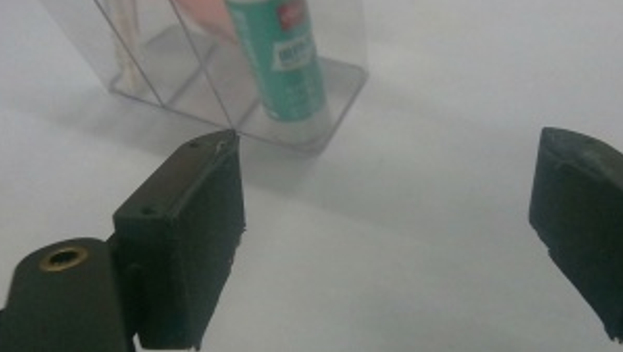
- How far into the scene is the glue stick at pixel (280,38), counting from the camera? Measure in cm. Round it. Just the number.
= 15
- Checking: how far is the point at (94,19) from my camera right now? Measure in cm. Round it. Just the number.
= 19
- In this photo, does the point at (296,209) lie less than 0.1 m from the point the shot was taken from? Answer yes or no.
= No.
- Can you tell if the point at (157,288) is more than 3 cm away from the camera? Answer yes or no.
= Yes.
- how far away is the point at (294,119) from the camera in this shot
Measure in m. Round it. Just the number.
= 0.19
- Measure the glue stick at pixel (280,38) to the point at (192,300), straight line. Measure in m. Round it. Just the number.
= 0.10
